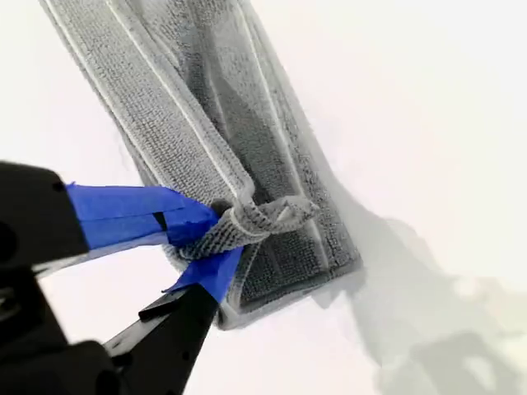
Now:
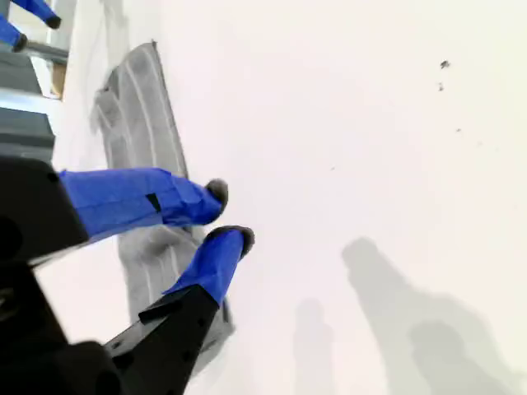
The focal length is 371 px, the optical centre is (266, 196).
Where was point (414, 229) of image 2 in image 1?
out of view
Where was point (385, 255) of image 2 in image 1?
out of view
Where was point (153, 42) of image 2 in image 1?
out of view
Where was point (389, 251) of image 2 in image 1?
out of view
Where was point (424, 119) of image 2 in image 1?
out of view
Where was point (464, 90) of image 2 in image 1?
out of view
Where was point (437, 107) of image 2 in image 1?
out of view
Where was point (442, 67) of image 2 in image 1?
out of view
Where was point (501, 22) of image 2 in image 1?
out of view
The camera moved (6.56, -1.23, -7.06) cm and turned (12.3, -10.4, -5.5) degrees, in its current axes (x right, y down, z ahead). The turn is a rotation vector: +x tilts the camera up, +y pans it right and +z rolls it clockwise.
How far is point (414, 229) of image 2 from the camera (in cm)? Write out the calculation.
Match in image 1: out of view, so can't triangulate
Depth by eye ≈ 17.0 cm
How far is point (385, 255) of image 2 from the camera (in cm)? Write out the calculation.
Match in image 1: out of view, so can't triangulate
Depth by eye ≈ 18.1 cm
